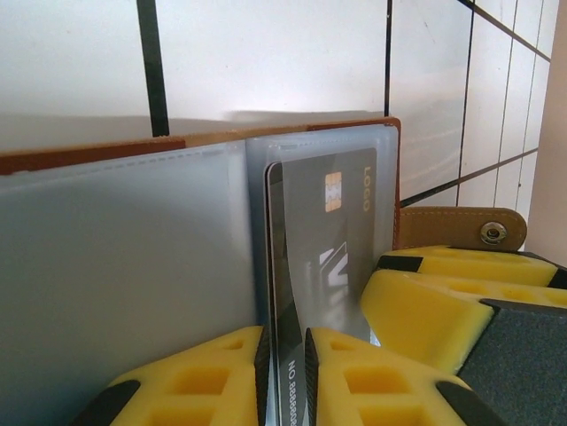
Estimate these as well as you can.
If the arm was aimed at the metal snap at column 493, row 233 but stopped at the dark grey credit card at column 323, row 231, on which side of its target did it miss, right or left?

left

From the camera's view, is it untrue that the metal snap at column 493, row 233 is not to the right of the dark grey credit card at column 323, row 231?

yes

